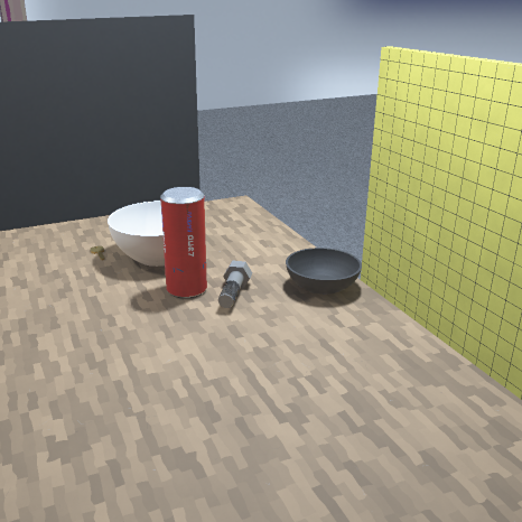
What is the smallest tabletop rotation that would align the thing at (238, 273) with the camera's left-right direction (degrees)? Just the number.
81
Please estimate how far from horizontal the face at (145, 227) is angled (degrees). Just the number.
56
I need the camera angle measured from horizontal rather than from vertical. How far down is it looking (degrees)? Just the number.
25
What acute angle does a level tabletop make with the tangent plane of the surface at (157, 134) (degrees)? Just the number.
90
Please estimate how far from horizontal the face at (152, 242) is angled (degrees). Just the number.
81
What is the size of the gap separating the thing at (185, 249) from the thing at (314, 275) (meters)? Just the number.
0.10
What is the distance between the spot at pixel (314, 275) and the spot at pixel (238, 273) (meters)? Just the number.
0.11
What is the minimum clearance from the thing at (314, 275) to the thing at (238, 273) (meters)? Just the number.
0.05
